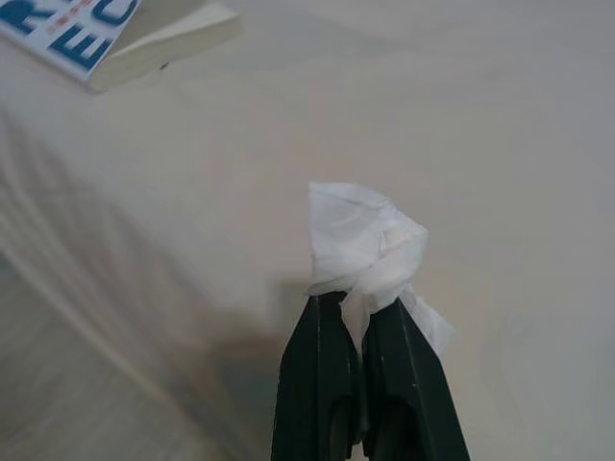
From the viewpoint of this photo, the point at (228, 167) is 0.203 m away.
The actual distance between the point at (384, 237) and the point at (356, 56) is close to 0.266 m.
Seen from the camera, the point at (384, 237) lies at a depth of 0.088 m.
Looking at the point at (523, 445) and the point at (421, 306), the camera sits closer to the point at (421, 306).
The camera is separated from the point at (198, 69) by 0.265 m.
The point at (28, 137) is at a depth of 0.206 m.
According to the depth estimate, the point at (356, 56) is 0.312 m from the camera.
